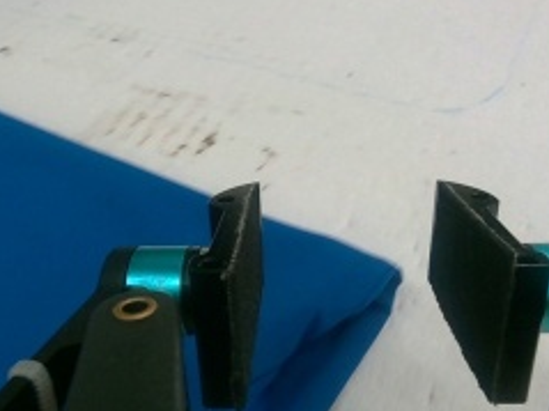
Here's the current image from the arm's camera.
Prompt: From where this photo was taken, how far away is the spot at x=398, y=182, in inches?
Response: Roughly 8.4 in from the viewpoint.

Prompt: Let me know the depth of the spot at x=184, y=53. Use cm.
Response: Roughly 30.1 cm from the viewpoint.

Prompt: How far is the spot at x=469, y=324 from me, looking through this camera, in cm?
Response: 9.1 cm.

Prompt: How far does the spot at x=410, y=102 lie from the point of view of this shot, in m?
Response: Roughly 0.247 m.

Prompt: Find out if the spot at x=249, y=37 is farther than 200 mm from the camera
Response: Yes

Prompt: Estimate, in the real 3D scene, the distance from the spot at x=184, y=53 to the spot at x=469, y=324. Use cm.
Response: Roughly 25.4 cm in a straight line.

